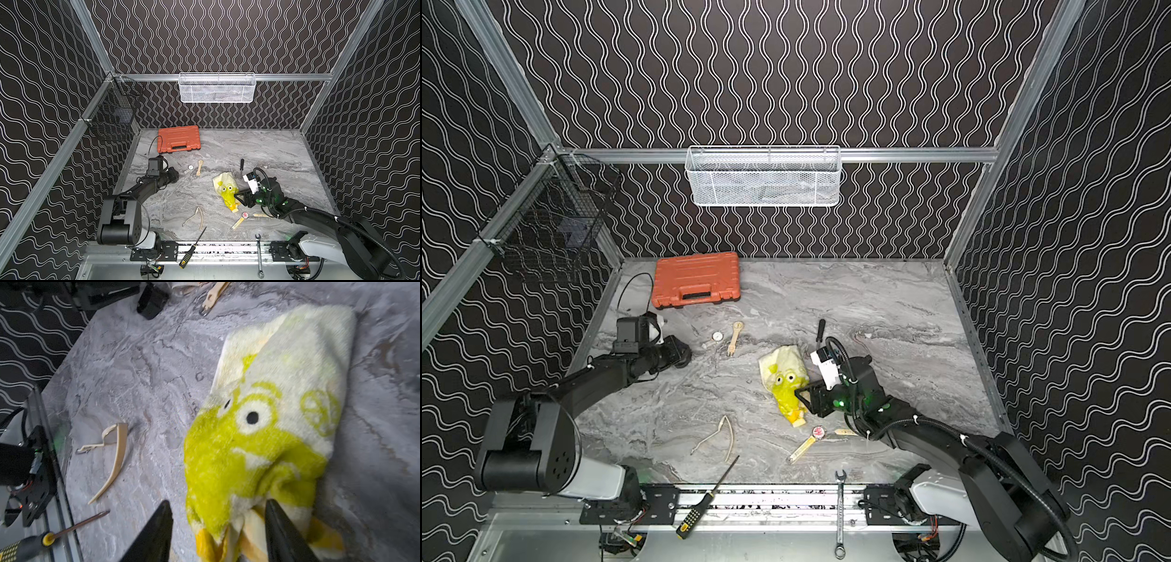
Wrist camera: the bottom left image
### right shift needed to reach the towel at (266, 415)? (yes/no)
Yes.

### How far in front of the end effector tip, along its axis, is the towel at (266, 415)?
Approximately 54 mm.

